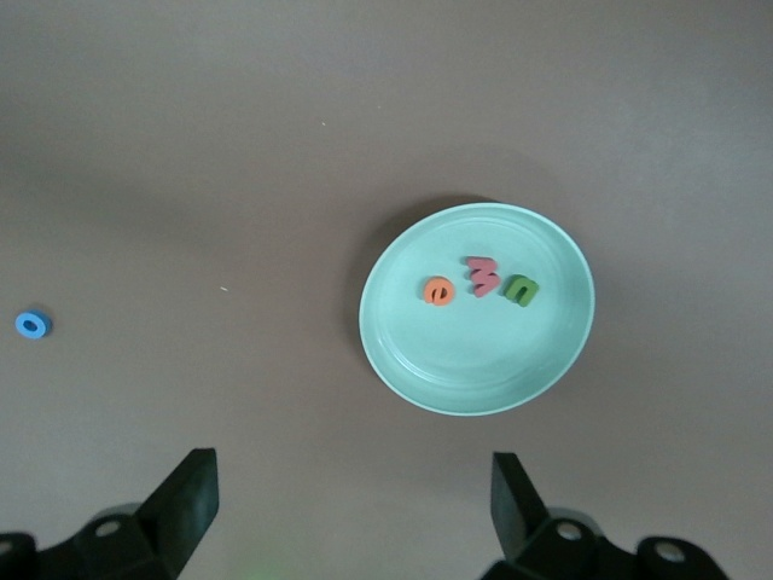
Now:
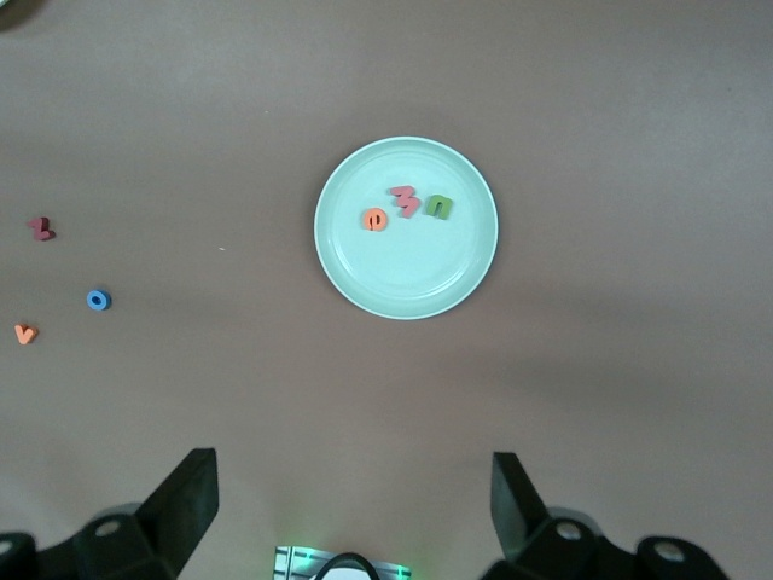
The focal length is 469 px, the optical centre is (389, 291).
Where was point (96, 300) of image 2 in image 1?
[29, 325]
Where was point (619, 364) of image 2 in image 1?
[662, 478]
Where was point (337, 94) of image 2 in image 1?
[425, 122]
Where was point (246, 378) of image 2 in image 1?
[229, 443]
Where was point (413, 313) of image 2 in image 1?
[459, 407]
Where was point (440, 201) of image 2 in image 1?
[525, 285]
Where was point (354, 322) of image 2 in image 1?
[380, 399]
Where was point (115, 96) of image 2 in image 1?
[92, 51]
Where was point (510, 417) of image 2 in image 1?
hidden
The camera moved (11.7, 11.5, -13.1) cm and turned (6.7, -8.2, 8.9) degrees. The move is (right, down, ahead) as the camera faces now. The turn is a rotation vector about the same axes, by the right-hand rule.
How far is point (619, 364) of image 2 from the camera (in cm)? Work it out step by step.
In image 1: (662, 478)
Lens distortion: small
Corrected for the turn = (662, 478) rotated by (-6.7, 8.2, -8.9) degrees = (816, 511)
Shift in x = 816 − 619 = 197 px
Pixels from centre = 816 − 389 = 427 px
Depth = (focal length × move right − pixels from centre × move ahead) ÷ shift = (469 × 11.7 − 427 × (-13.1)) ÷ 197 = (5487.3 − (-5593.7)) ÷ 197 = 11081 ÷ 197 = 56.2 cm
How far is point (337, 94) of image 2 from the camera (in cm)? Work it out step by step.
In image 1: (425, 122)
Lens distortion: small
Corrected for the turn = (425, 122) rotated by (-6.7, 8.2, -8.9) degrees = (469, 171)
Shift in x = 469 − 337 = 132 px
Pixels from centre = 469 − 389 = 80 px
Depth = (focal length × move right − pixels from centre × move ahead) ÷ shift = (469 × 11.7 − 80 × (-13.1)) ÷ 132 = (5487.3 − (-1048)) ÷ 132 = 6535.3 ÷ 132 = 49.5 cm
